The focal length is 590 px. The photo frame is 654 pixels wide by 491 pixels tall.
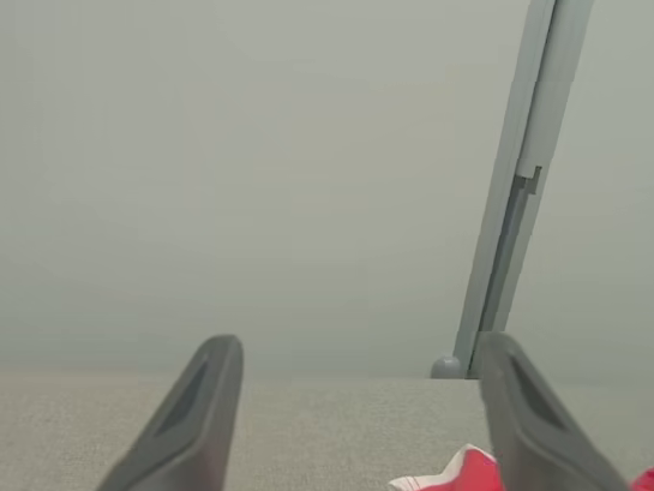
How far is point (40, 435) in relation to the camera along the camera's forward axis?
35.3cm

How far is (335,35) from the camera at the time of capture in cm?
63.0

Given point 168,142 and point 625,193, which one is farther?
point 625,193

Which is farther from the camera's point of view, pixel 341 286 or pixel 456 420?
pixel 341 286

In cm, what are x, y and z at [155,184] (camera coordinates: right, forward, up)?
(-18.1, 65.0, 6.4)

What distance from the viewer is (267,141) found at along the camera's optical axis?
25.80 inches

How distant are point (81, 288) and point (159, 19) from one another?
29.8 centimetres

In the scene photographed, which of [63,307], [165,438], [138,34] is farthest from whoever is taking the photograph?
[63,307]

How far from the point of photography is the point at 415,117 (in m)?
0.673

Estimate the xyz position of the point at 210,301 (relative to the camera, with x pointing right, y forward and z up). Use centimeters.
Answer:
(-13.4, 70.4, -6.7)

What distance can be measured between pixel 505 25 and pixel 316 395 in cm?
46.5

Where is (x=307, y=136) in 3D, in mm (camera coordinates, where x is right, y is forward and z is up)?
(-20, 660, 118)

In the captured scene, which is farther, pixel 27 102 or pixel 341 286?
pixel 341 286

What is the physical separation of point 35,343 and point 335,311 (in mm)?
343

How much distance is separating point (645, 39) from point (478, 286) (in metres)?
0.353

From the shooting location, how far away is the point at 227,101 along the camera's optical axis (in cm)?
63.5

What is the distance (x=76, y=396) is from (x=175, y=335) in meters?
0.309

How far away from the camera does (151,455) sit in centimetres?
7.7

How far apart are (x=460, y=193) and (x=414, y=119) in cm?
10.8

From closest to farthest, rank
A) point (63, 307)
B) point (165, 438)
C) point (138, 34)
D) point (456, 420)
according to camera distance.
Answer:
point (165, 438)
point (456, 420)
point (138, 34)
point (63, 307)

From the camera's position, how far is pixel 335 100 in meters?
0.653

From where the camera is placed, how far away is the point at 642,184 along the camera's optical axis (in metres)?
0.741

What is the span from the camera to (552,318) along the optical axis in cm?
79.8
